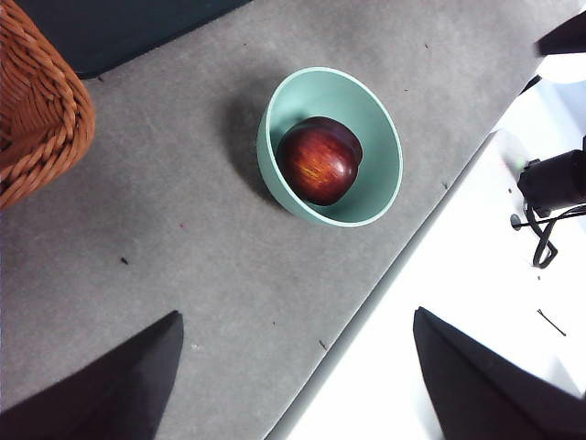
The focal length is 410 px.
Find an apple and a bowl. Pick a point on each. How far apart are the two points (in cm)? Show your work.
Apple: pixel (318, 151), depth: about 29.0 cm
Bowl: pixel (314, 91), depth: about 33.0 cm
Difference in the image plane: about 5.5 cm
Depth difference = 33.0 - 29.0 = 4.0 cm
Straight-line distance = sqrt(difference in the image plane^2 + depth difference^2) = sqrt(5.5^2 + 4.0^2) = 6.8 cm
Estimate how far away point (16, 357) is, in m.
0.227
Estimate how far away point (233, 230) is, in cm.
30.6
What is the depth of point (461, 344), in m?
0.097
